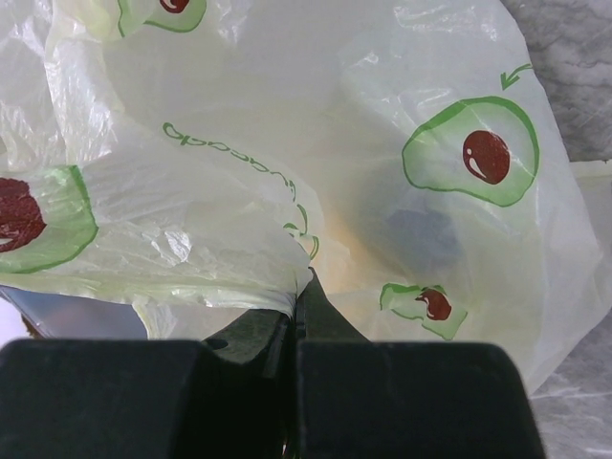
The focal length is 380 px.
Operator: Estimate the camera's range to pixel [454, 103]. Give it in inches. Reply in plain English.
Robot: It's 7.2 inches away.
Operator: Can you tell how far pixel [363, 73] is from the camera? Give it in inches. Reply in plain English.
Robot: 7.7 inches, roughly.
Operator: What's the distance between pixel [338, 144] and pixel [454, 103]? Give it in inches. Reply in plain English.
Robot: Looks like 2.5 inches.
Operator: What depth does the camera see pixel [338, 144] at? Give it in inches. Reply in plain English.
Robot: I'd estimate 8.2 inches.
Operator: How much farther from the viewer is pixel [366, 179] than pixel [515, 191]? Give it in inches. Reply in plain English.
Robot: By about 1.2 inches.
